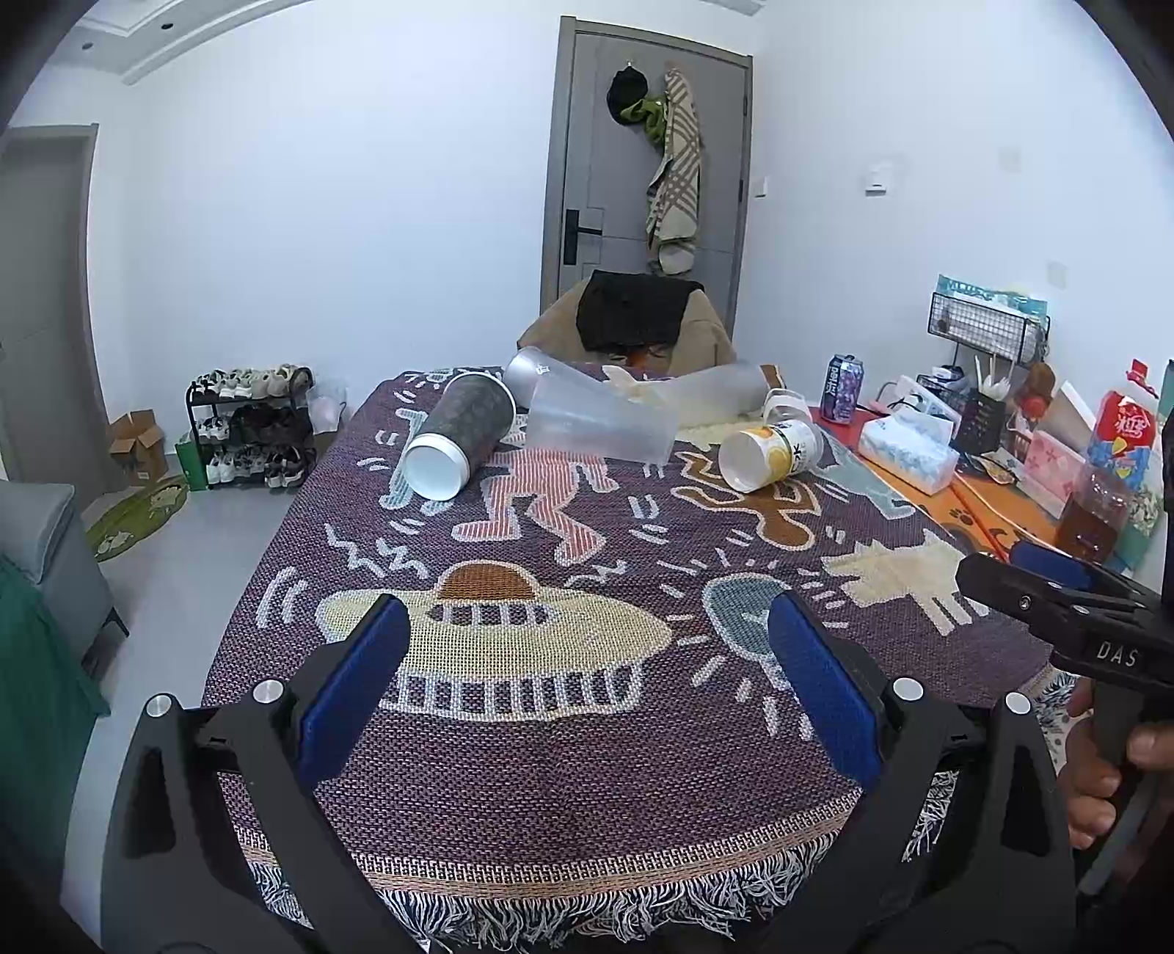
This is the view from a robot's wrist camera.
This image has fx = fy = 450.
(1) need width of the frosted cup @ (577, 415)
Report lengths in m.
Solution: 0.079m
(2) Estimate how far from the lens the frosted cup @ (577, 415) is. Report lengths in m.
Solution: 0.485m
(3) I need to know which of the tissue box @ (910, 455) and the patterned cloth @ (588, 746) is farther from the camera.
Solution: the tissue box
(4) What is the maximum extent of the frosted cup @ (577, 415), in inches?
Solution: 6.2in
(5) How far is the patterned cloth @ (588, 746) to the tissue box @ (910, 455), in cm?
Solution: 56.1cm
